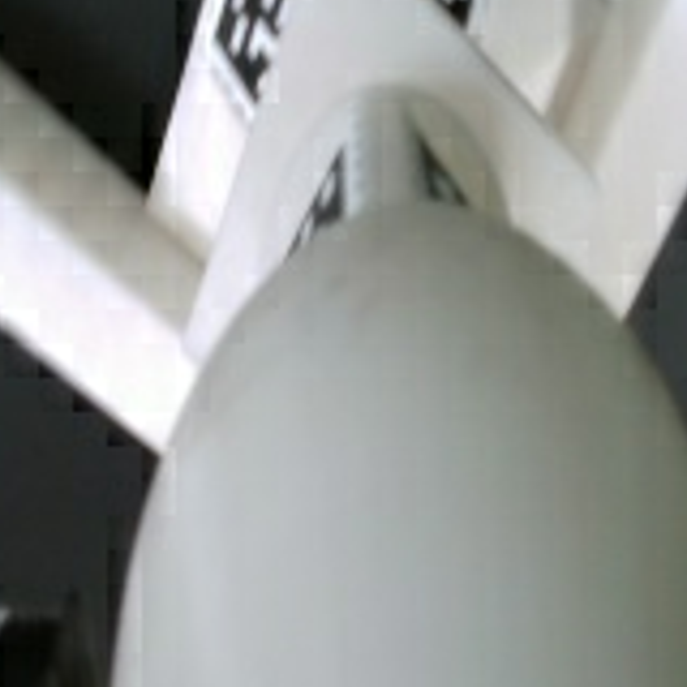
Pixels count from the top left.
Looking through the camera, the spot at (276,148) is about 12.0 centimeters away.
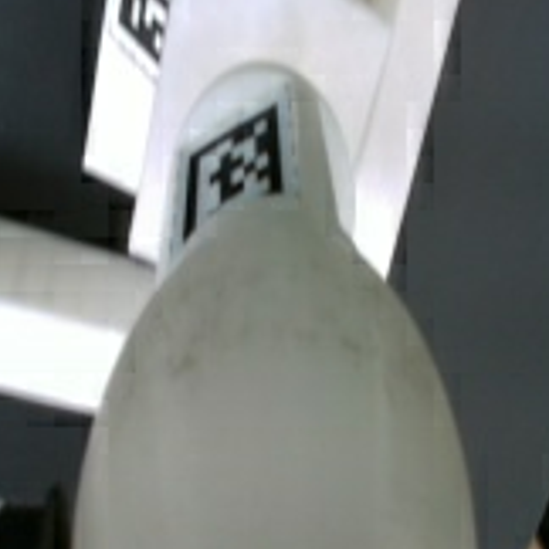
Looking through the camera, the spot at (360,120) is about 15.0 centimeters away.
